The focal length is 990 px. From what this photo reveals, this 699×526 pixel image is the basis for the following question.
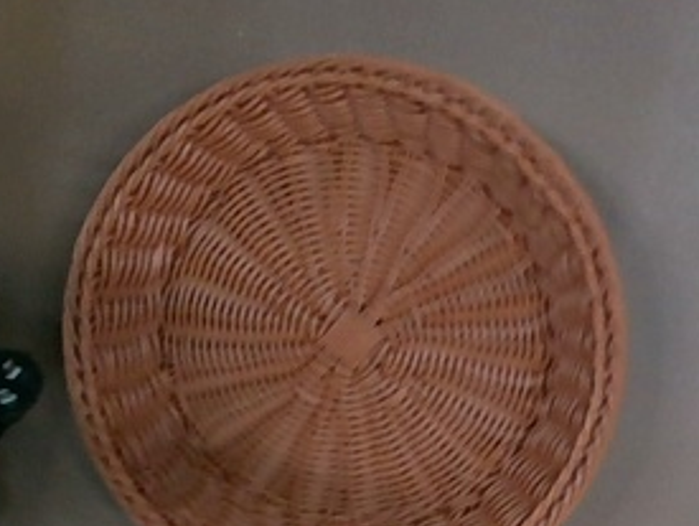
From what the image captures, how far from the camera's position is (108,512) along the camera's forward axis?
0.588 meters

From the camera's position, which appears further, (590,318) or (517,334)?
(517,334)

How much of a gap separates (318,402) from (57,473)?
0.167 meters

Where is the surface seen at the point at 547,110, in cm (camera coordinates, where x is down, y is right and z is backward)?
(-8.1, 10.7, -53.3)

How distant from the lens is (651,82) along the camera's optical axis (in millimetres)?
523

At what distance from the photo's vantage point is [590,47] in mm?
528

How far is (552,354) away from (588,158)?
10.7 cm

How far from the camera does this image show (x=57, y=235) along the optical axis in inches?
22.96

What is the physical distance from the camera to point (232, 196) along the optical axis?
0.552 meters

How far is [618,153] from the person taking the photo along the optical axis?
20.75 inches

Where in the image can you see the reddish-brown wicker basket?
(344, 334)

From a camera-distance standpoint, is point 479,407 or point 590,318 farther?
point 479,407

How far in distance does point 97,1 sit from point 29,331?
187mm

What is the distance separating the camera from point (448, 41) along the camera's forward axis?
0.541m

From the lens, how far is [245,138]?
535 mm

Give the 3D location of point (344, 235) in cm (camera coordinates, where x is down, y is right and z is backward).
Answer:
(-1.4, -0.1, -53.7)

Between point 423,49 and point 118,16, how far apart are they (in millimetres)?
167
